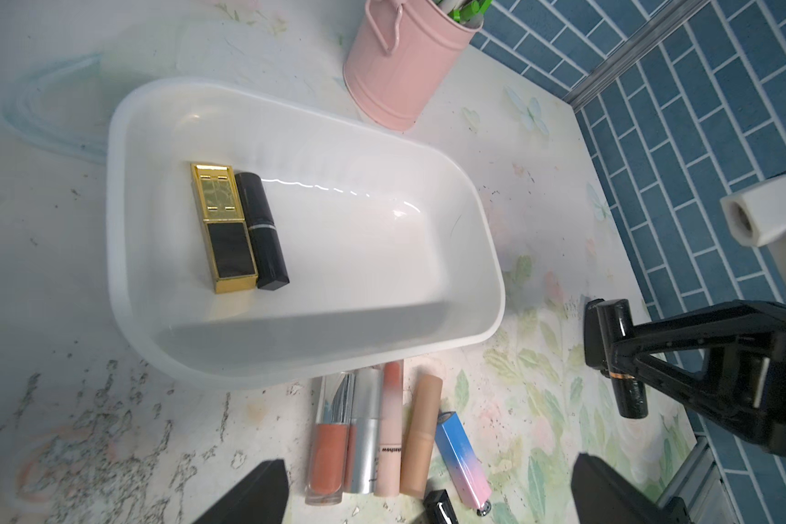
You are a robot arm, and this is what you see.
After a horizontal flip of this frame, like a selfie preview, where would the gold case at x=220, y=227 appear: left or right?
right
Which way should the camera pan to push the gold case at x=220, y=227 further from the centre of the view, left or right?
right
